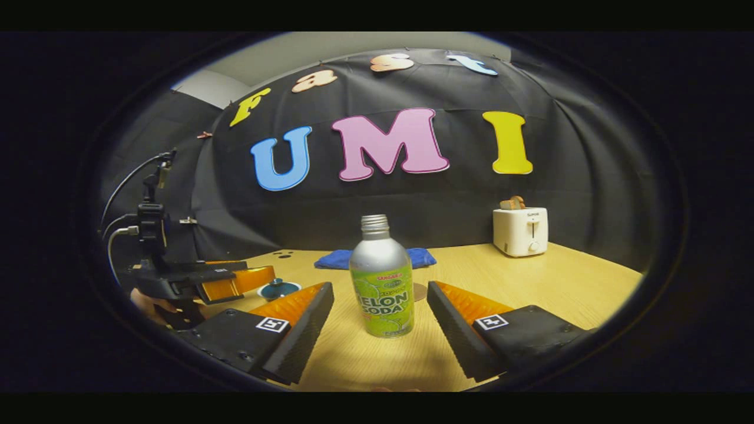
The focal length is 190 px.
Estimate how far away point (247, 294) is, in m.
0.329
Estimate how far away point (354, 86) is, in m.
0.541
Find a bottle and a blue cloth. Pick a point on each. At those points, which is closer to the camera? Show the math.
Bottle: pixel (380, 261), depth ≈ 16.9 cm
Blue cloth: pixel (333, 261), depth ≈ 54.4 cm
Comparison: 16.9 < 54.4
Closer: bottle
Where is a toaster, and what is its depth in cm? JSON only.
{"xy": [519, 224], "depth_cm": 38.4}
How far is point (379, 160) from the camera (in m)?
0.580
